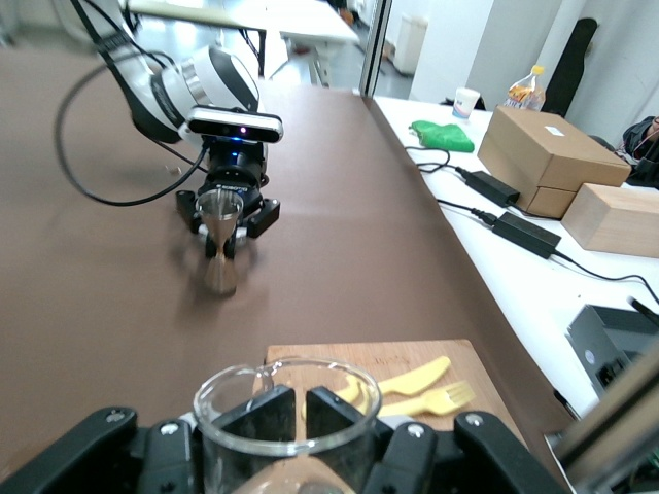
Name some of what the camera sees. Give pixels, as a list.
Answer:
- small clear glass cup [285,420]

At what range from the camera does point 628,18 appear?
215.3cm

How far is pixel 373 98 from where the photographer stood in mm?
1276

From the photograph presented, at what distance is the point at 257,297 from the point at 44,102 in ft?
2.456

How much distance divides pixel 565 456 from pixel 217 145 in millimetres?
491

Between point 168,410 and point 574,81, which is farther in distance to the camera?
point 574,81

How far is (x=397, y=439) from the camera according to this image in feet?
0.362

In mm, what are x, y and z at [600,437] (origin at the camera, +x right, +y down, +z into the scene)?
(225, 158, 330)

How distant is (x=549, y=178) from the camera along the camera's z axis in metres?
0.750

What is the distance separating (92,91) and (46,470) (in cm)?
109.6

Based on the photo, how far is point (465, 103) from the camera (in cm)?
120.0

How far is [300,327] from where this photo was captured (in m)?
0.468

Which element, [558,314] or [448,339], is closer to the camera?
[448,339]

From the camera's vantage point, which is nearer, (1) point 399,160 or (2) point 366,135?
(1) point 399,160

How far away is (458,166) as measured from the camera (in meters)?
0.949

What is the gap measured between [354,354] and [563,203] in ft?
1.943

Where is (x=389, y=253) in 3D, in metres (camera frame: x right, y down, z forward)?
(0.088, 0.008, 0.615)

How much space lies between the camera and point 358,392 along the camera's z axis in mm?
141
